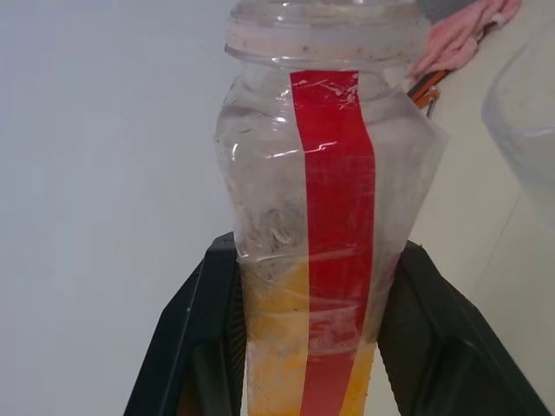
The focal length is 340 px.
- Based on this photo, what's the distance between the spot at (241,211) and the drink at pixel (298,347), in metres?
- About 0.035 m
- distance from the spot at (382,350) to the spot at (372,260), in metres?
- About 0.026 m
- Roughly how far is the spot at (316,150) from the spot at (440,44) in the actual scene, in metres?
- About 0.640 m
- How far does the camera sit from the drink at pixel (298,347), in metres?
- About 0.077 m
- Say the depth of the spot at (330,210). Answer in metres.
- About 0.063 m
